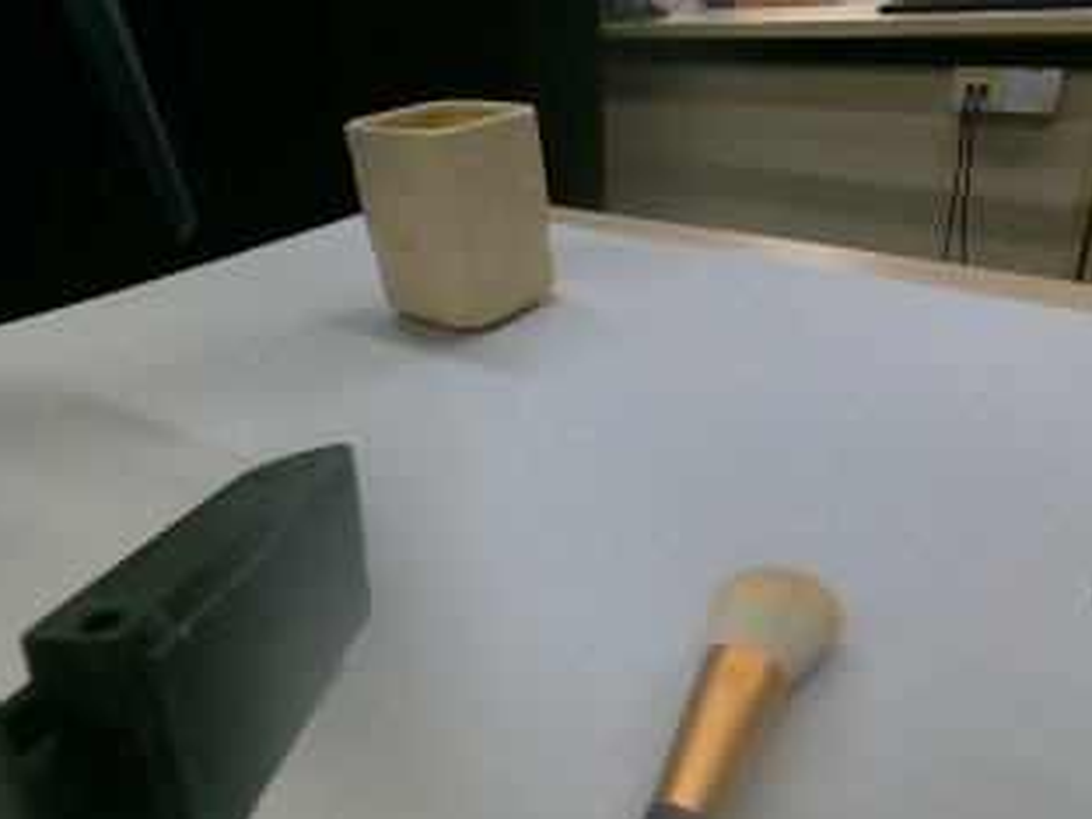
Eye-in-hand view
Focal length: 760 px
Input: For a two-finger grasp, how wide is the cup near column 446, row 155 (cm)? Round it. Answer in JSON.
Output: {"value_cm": 10}
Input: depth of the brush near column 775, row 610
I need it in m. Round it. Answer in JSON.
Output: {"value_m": 0.20}
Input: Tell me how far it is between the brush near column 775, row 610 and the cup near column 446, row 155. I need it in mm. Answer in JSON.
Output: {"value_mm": 280}
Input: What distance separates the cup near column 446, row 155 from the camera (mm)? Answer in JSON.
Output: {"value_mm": 369}
